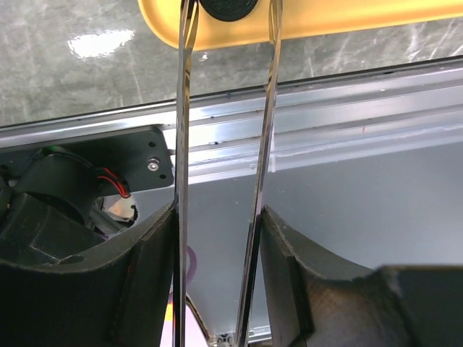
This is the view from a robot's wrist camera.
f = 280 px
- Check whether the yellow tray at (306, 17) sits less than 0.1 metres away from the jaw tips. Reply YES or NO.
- NO.
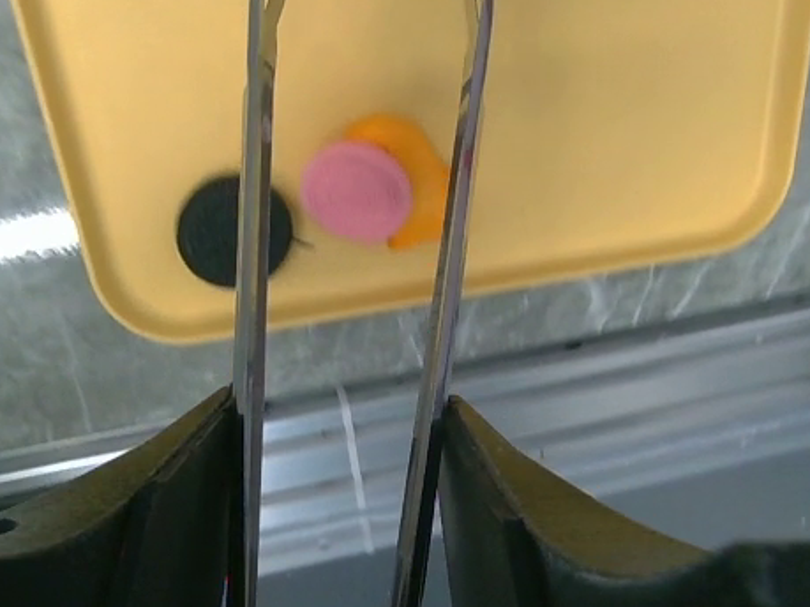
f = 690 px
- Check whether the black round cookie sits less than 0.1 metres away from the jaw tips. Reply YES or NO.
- NO.
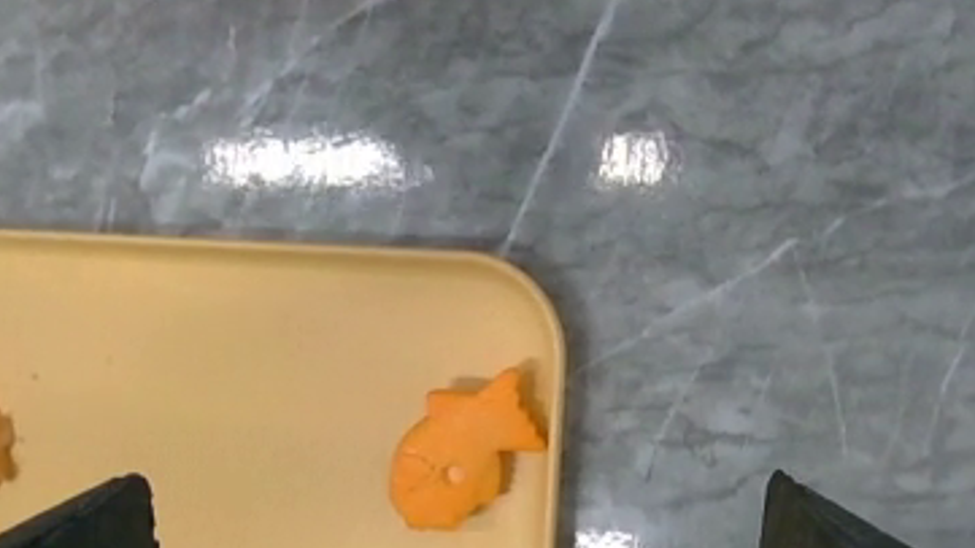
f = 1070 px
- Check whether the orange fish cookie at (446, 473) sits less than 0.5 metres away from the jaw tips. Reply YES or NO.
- YES.
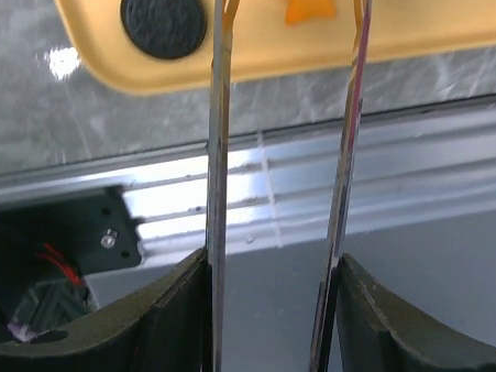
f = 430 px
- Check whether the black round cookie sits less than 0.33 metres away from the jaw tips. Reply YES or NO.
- YES.
